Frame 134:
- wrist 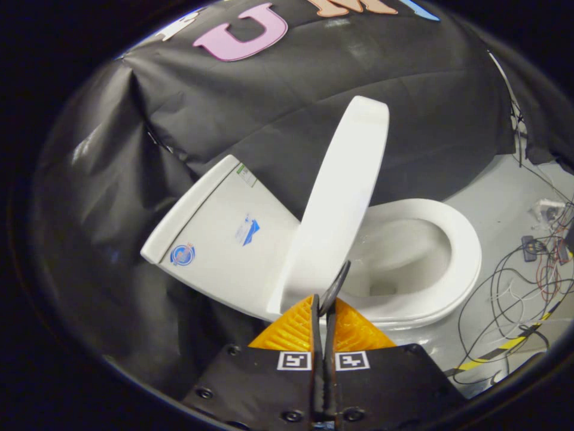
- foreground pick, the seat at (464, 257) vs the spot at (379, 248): the seat at (464, 257)
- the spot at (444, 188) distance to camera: 67.3 centimetres
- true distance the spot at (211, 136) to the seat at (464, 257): 80.9 centimetres
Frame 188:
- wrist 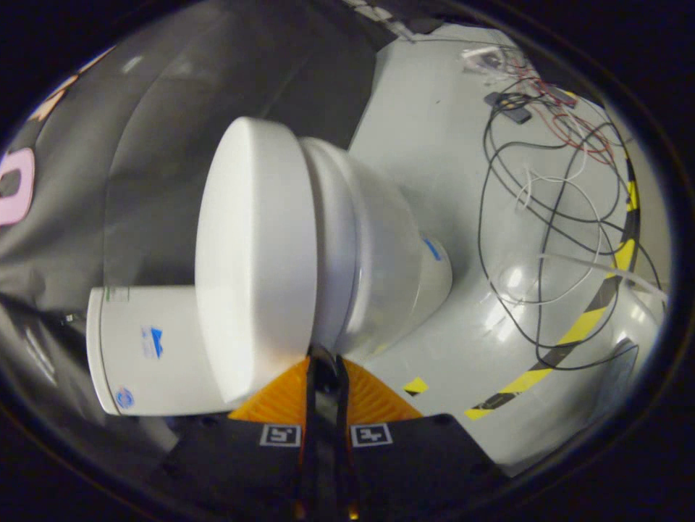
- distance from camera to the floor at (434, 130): 51.5 centimetres
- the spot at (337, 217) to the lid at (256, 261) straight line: 6.1 centimetres
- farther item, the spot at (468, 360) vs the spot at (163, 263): the spot at (163, 263)
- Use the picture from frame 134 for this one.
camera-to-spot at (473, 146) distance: 51.2 centimetres
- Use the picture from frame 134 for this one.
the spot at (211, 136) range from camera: 61.8 centimetres
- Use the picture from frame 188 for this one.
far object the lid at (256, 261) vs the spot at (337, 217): the spot at (337, 217)
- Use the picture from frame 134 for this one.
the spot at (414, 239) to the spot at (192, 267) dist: 49.0 centimetres
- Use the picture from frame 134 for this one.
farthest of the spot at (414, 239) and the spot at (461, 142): the spot at (461, 142)
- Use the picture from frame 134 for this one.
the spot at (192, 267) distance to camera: 33.7 centimetres
